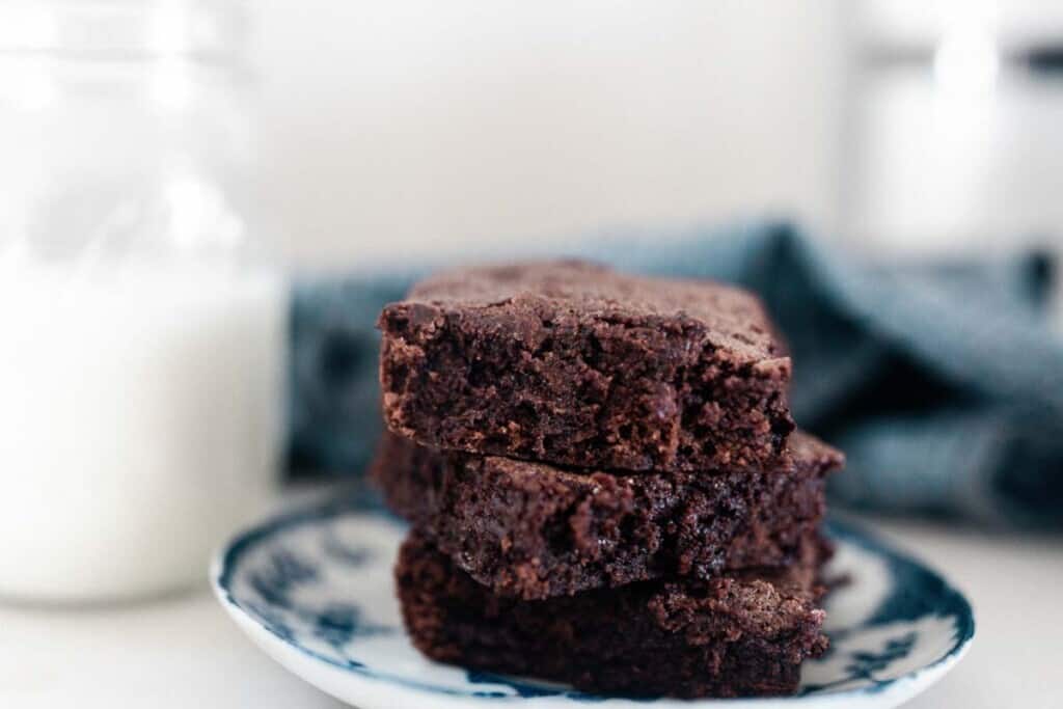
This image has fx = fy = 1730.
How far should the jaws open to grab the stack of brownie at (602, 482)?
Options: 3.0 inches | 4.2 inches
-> 3.0 inches
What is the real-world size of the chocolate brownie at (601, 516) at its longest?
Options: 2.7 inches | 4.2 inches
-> 2.7 inches
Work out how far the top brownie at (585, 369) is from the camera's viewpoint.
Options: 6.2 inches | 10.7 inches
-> 10.7 inches
